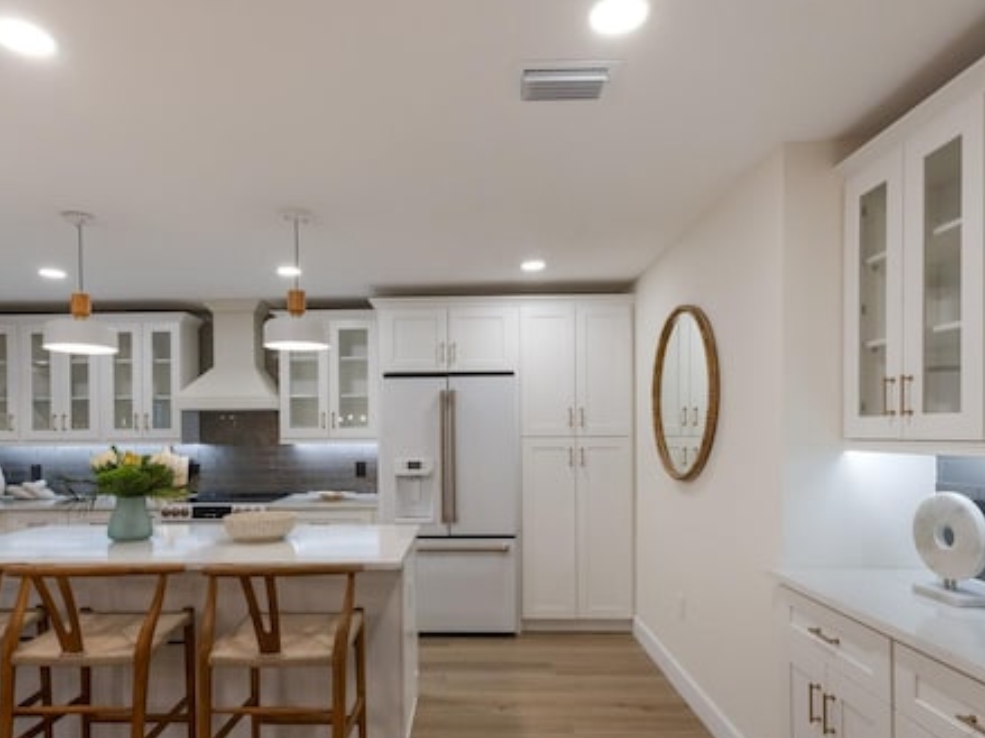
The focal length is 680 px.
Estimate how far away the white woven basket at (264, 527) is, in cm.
312.2
